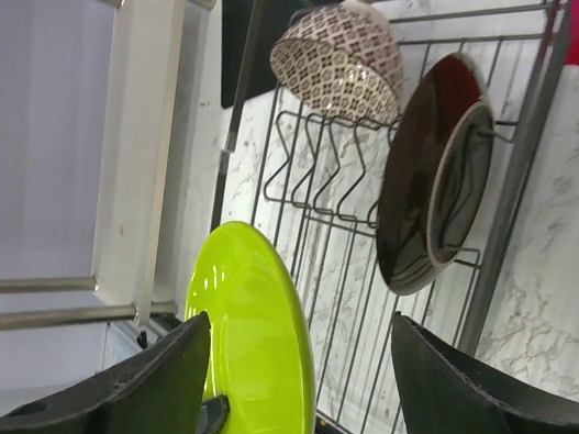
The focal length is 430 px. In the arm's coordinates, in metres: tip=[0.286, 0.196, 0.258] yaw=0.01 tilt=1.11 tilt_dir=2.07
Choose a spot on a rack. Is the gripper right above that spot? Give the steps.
Rack: pixel (511, 209)
Spot straight below the gripper: (523, 300)
Offset right in the image ≈ -0.005 m
Offset up in the image ≈ 0.071 m
Image right, in the arm's axes = (cos(yaw), sin(yaw)) = (cos(0.01), sin(0.01)) = (1.000, 0.010)
Image up, in the arm's axes = (-sin(yaw), cos(yaw)) = (-0.010, 1.000)
Move = offset right × image right + offset up × image up = -0.005 × (1.000, 0.010) + 0.071 × (-0.010, 1.000) = (-0.006, 0.071) m
Goal = tip + move = (0.286, 0.196) + (-0.006, 0.071) = (0.280, 0.267) m
Length of the move = √((-0.006)² + 0.071²) = 0.071 m
Lined up (within 0.02 m)? 0.071 ≥ 0.02, so no
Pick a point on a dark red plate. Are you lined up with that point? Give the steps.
Dark red plate: pixel (429, 176)
Spot straight below the gripper: (523, 300)
Offset right in the image ≈ -0.009 m
Offset up in the image ≈ 0.074 m
Image right, in the arm's axes = (cos(yaw), sin(yaw)) = (cos(0.01), sin(0.01)) = (1.000, 0.010)
Image up, in the arm's axes = (-sin(yaw), cos(yaw)) = (-0.010, 1.000)
Move = offset right × image right + offset up × image up = -0.009 × (1.000, 0.010) + 0.074 × (-0.010, 1.000) = (-0.010, 0.074) m
Goal = tip + move = (0.286, 0.196) + (-0.010, 0.074) = (0.276, 0.270) m
Length of the move = √((-0.010)² + 0.074²) = 0.075 m
Lined up (within 0.02 m)? 0.075 ≥ 0.02, so no
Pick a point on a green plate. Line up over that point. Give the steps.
Green plate: pixel (253, 374)
Spot straight below the gripper: (523, 300)
Offset right in the image ≈ -0.081 m
Offset up in the image ≈ -0.034 m
Image right, in the arm's axes = (cos(yaw), sin(yaw)) = (cos(0.01), sin(0.01)) = (1.000, 0.010)
Image up, in the arm's axes = (-sin(yaw), cos(yaw)) = (-0.010, 1.000)
Move = offset right × image right + offset up × image up = -0.081 × (1.000, 0.010) + (-0.034) × (-0.010, 1.000) = (-0.081, -0.035) m
Goal = tip + move = (0.286, 0.196) + (-0.081, -0.035) = (0.205, 0.161) m
Length of the move = √((-0.081)² + (-0.035)²) = 0.088 m
Lined up before the move (within 0.02 m)? 0.088 ≥ 0.02, so no
